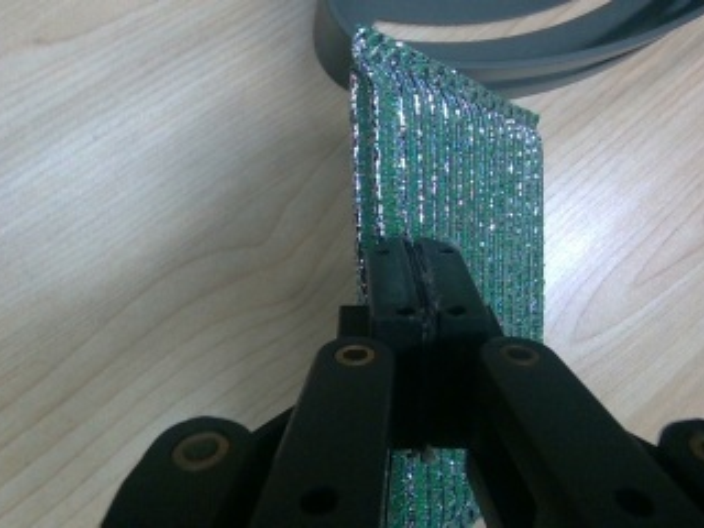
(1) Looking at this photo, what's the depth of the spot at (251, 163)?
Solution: The distance between the camera and the spot at (251, 163) comes out to 0.193 meters.
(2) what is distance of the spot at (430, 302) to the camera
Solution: The distance between the lens and the spot at (430, 302) is 0.088 meters.
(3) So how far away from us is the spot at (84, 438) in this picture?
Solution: The camera sees the spot at (84, 438) at a depth of 0.183 meters.
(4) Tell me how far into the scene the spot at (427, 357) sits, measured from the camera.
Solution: From the lens, the spot at (427, 357) is about 0.081 meters away.
